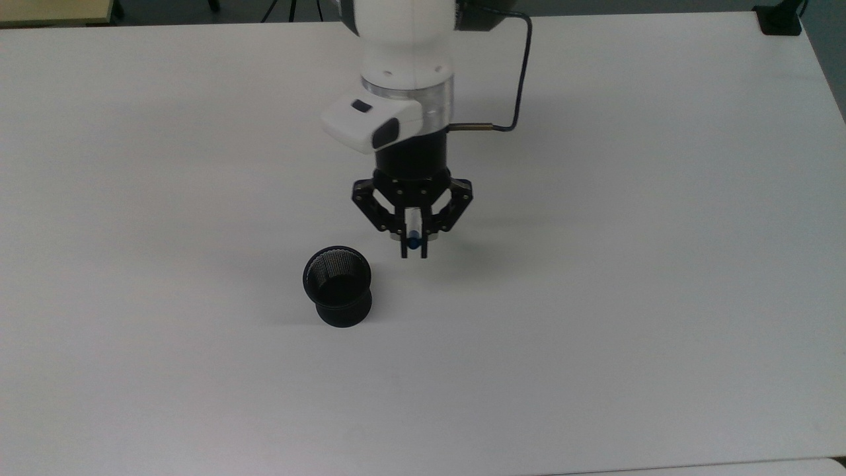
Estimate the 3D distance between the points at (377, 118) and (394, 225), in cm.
16.9
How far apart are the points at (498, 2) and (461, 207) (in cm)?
20.8
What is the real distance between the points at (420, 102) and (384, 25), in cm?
7.3
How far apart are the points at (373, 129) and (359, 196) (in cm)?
13.3
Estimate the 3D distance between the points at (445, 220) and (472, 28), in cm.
20.3
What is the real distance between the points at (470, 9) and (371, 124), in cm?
16.3
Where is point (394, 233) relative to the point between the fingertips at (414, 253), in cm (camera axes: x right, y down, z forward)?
-2.1, -2.3, -3.5
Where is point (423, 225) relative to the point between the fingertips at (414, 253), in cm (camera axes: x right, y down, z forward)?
1.2, -3.2, -4.3
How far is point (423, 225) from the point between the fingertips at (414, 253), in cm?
5.5
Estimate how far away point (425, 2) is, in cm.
47.4
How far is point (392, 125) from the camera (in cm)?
52.2
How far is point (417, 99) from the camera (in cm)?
52.3
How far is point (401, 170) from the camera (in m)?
0.58
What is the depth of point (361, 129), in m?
0.51
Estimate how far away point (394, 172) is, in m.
0.59
